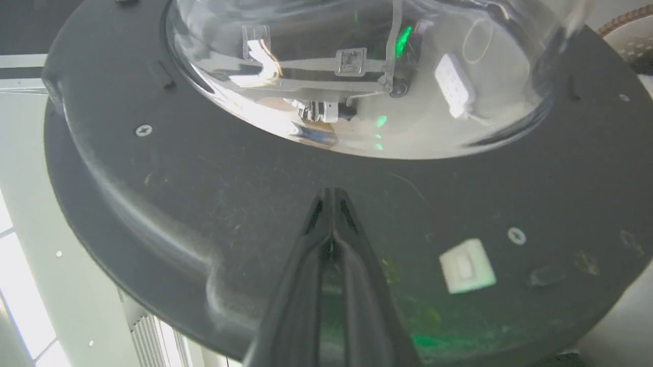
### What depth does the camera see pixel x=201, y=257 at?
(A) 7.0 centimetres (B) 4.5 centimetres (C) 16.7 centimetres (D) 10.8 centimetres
D

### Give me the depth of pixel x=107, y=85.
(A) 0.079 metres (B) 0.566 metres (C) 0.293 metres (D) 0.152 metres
D

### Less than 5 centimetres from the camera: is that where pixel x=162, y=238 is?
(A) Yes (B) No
B

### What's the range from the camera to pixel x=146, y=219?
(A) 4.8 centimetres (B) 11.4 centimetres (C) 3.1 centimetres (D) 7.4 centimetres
B

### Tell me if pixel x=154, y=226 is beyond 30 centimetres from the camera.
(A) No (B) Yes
A

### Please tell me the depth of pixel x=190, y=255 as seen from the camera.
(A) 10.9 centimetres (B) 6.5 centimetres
A

